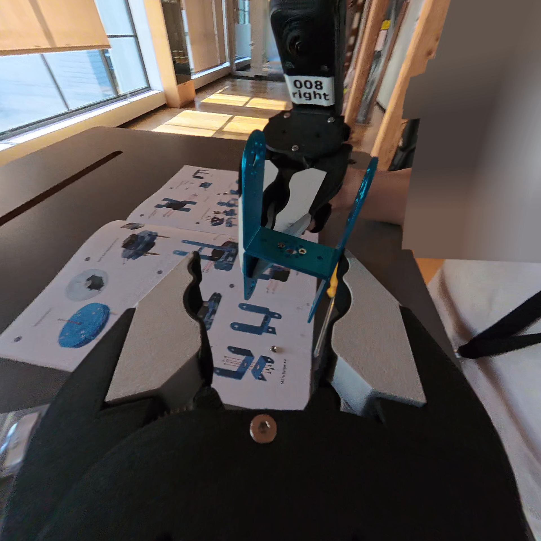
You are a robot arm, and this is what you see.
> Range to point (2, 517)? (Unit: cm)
13.5 centimeters.
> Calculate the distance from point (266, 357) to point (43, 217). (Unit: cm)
38.9 centimeters.
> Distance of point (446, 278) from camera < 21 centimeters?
Nope.
